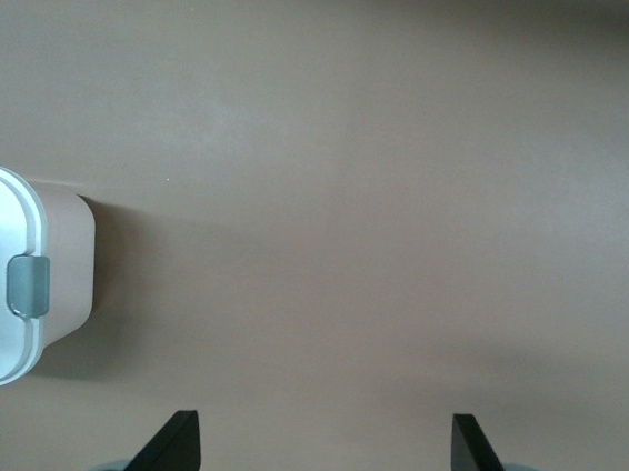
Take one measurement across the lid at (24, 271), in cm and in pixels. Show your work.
Actual size ≈ 20.6 cm
Opposite edges: (24, 181), (24, 373)
Size in the image = 373 − 181 = 192 px
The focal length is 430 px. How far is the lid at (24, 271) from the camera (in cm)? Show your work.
Distance = focal length × actual size ÷ size in the image = 430 × 20.6 ÷ 192 = 46.1 cm
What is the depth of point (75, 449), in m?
0.625
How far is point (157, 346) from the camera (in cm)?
60.7
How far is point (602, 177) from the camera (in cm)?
57.6
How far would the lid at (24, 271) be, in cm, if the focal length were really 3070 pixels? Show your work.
Distance = focal length × actual size ÷ size in the image = 3070 × 20.6 ÷ 192 = 329.4 cm
